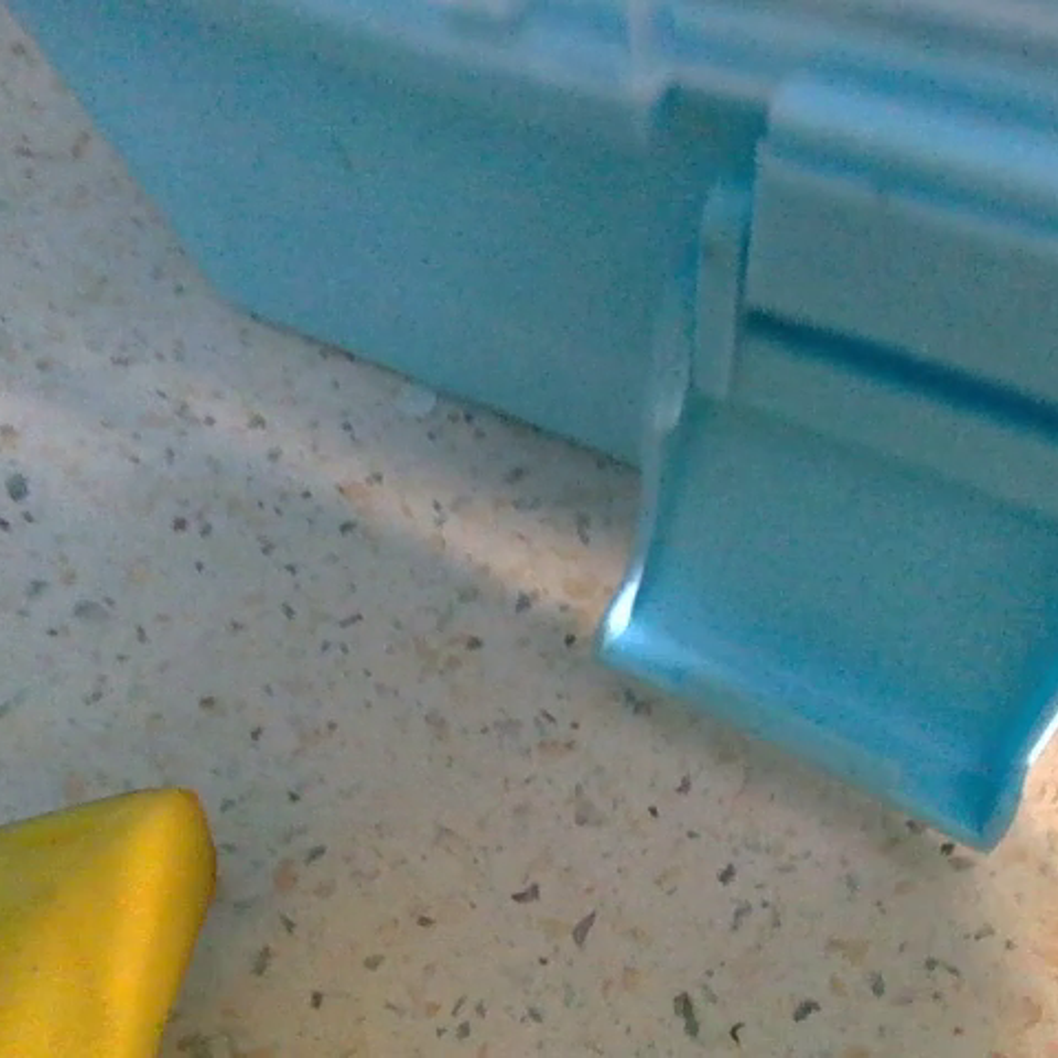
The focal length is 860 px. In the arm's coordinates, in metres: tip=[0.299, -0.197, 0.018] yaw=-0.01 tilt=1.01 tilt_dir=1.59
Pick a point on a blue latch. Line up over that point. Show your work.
Blue latch: pixel (909, 640)
Where the gripper would land: (636, 857)
Gap right in the picture ≈ 0.030 m
Gap up in the picture ≈ 0.018 m
Picture right, in the arm's axes = (cos(yaw), sin(yaw)) = (cos(-0.01), sin(-0.01)) = (1.000, -0.010)
Picture up, in the arm's axes = (-sin(yaw), cos(yaw)) = (0.010, 1.000)
Move = gap right × picture right + gap up × picture up = 0.030 × (1.000, -0.010) + 0.018 × (0.010, 1.000) = (0.030, 0.018) m
New position = tip + move = (0.299, -0.197) + (0.030, 0.018) = (0.329, -0.179) m
Length of the move = √(0.030² + 0.018²) = 0.035 m
Lined up before the move (within 0.02 m)? 0.035 ≥ 0.02, so no
